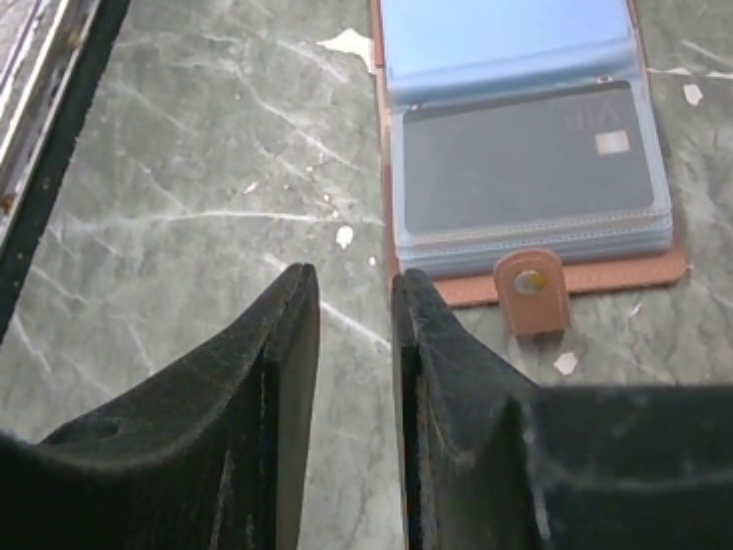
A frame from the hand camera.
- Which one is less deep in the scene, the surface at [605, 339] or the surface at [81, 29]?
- the surface at [605, 339]
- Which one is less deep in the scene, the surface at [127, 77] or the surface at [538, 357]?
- the surface at [538, 357]
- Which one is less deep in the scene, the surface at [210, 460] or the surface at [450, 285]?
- the surface at [210, 460]
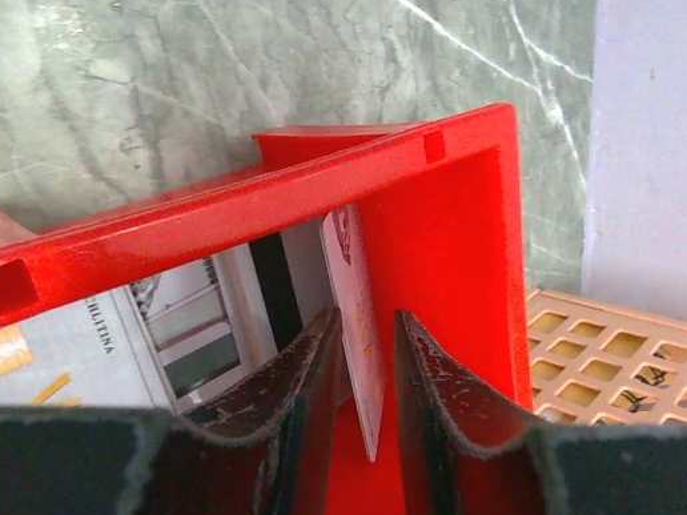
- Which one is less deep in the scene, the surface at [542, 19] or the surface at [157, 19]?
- the surface at [157, 19]
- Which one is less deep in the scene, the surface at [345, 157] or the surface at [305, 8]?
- the surface at [345, 157]
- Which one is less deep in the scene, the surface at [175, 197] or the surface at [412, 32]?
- the surface at [175, 197]
